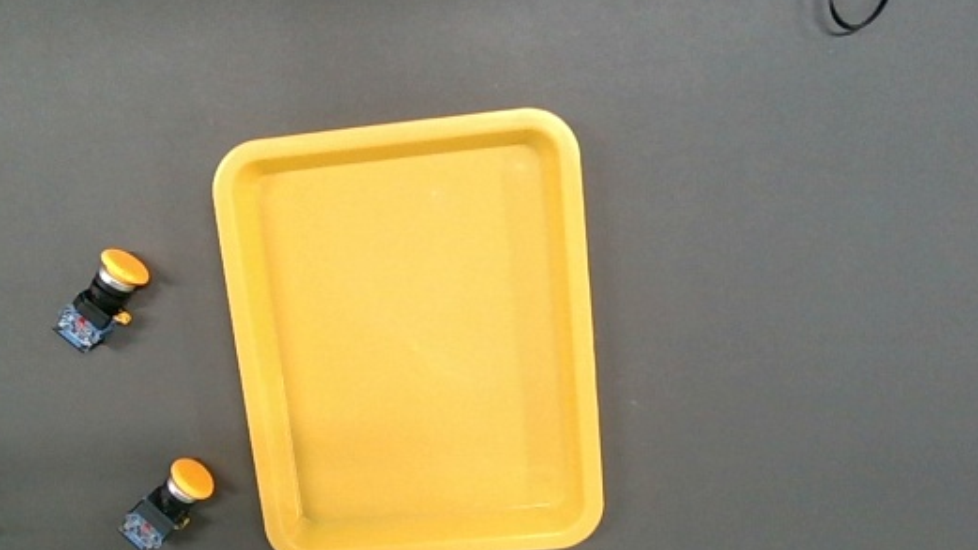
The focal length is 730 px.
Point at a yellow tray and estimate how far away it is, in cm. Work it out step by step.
Position in the image: (412, 342)
Opposite edges: (238, 362), (594, 323)
Span in pixels = √((594 − 238)² + (362 − 323)²) = 358 px
True span ≈ 26.8 cm
Depth = focal length × true span ÷ span in pixels = 730 × 26.8 ÷ 358 = 54.6 cm
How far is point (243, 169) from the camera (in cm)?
52.4
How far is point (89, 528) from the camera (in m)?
0.620
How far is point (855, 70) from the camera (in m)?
0.516
